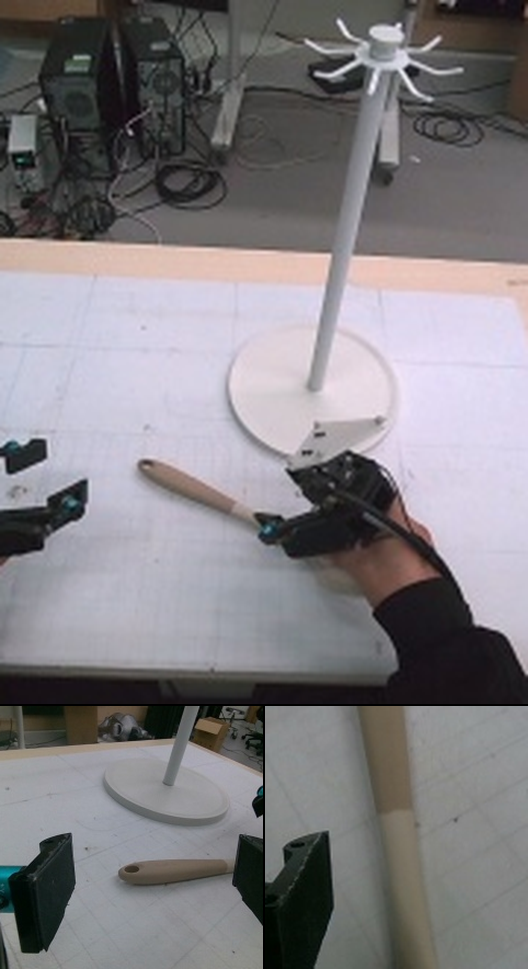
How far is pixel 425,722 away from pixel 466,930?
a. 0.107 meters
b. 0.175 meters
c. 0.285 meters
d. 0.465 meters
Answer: a.
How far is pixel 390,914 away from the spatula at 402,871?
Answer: 0.019 meters
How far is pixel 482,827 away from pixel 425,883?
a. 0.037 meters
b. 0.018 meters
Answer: a.
